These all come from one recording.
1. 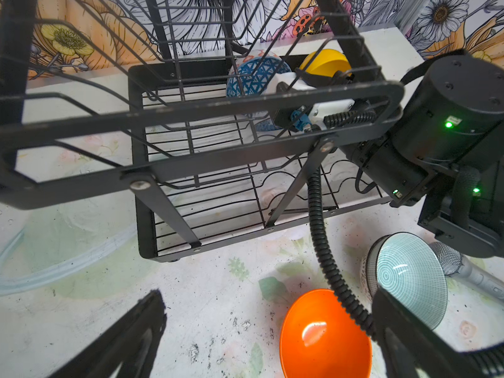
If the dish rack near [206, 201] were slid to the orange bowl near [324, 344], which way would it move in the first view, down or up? down
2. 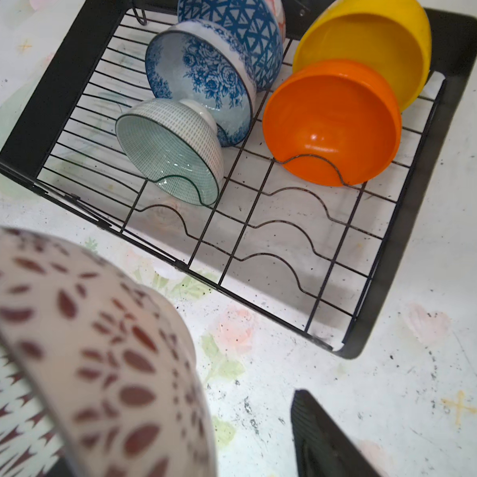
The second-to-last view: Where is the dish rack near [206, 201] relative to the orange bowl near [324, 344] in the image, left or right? left
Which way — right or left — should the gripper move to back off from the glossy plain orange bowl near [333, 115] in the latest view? left
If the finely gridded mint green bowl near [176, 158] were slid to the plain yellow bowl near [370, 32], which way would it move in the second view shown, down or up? up
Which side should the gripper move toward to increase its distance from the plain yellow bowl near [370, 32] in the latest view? left
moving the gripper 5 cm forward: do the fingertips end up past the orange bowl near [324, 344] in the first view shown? No
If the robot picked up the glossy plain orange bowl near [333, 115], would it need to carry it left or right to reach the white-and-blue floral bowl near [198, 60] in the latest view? left
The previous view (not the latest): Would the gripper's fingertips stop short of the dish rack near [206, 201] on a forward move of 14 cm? Yes
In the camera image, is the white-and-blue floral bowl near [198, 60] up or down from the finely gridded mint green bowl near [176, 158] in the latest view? up
